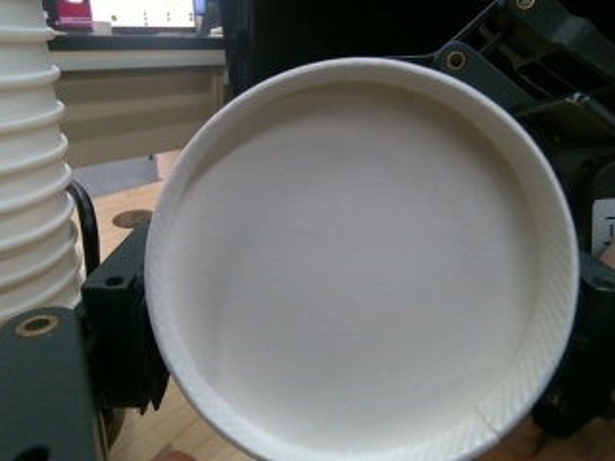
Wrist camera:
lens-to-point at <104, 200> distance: 49 cm
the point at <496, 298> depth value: 8 cm
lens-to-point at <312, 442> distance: 8 cm
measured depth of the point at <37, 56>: 14 cm
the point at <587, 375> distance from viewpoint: 8 cm
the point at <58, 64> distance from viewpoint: 138 cm
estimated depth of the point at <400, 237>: 8 cm
